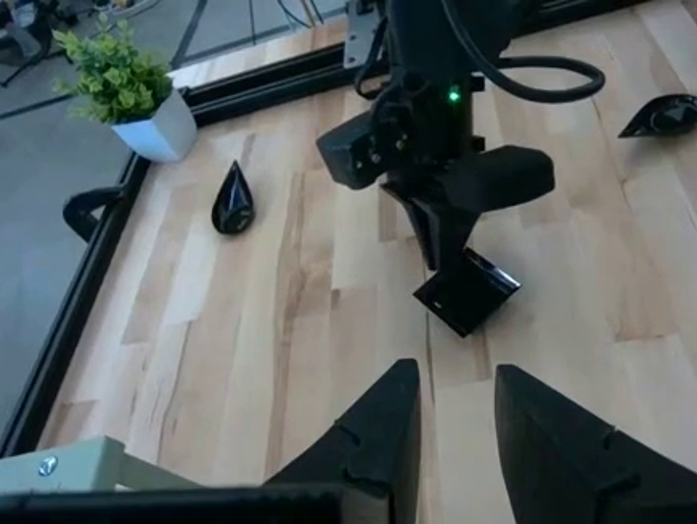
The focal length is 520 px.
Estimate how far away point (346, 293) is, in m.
0.46
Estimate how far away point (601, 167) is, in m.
0.46
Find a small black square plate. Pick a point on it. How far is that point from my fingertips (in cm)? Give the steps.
Where the fingertips would meet: at (462, 385), depth ≈ 11.0 cm
Small black square plate: at (464, 291), depth ≈ 41.1 cm
Forward = object depth − fingertip depth = 41.1 − 11.0 = 30.1 cm
Right of the fingertips ≈ 3.0 cm
Down from the fingertips ≈ -2.1 cm
Distance = √(forward² + right² + down²) = √(30.1² + 3.0² + (-2.1)²) = 30.3 cm
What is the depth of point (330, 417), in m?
0.39
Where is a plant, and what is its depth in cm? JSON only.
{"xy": [122, 77], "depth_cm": 56.4}
